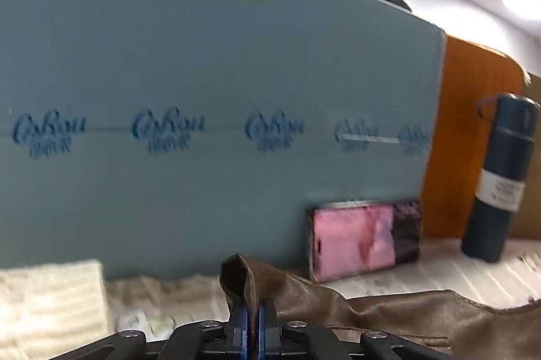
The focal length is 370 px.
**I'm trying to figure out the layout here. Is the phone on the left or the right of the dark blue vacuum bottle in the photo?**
left

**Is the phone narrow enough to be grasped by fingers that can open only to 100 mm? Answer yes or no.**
yes

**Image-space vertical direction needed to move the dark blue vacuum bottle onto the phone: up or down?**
down

